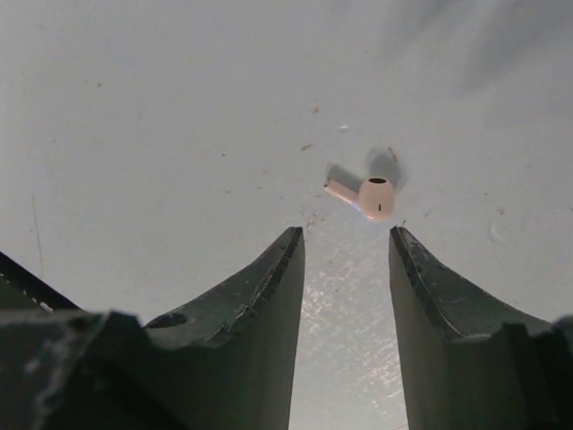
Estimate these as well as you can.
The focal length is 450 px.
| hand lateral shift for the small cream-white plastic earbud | Right 10 millimeters |
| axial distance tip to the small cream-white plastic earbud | 29 millimeters |
